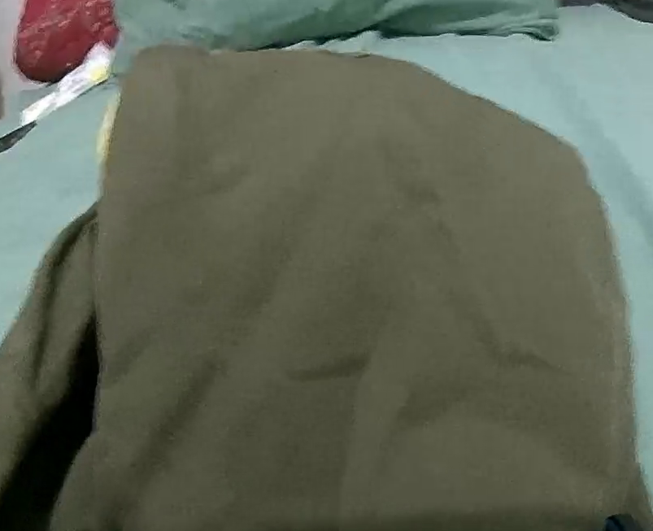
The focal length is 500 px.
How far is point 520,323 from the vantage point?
10.5 centimetres

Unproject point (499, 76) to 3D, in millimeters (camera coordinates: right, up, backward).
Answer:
(106, 126, -292)

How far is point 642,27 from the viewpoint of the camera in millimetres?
382

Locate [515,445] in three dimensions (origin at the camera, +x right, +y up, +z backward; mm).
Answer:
(38, -35, -89)

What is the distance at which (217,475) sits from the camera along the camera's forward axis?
3.50 inches

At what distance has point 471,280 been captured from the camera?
112mm

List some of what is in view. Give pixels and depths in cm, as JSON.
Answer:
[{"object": "red pillow", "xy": [70, 5], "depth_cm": 70.3}]

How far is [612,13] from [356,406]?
544mm

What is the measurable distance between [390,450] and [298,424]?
0.062 ft

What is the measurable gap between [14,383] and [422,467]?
9.8 centimetres

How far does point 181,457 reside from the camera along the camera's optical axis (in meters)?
0.091

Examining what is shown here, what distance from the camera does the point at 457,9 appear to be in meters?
0.370

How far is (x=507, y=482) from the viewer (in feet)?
0.278

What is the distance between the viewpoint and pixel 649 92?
25.0 centimetres

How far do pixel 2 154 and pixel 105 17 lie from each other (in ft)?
0.966

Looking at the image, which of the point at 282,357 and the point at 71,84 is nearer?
the point at 282,357

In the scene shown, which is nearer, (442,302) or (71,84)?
(442,302)

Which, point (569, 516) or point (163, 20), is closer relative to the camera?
point (569, 516)
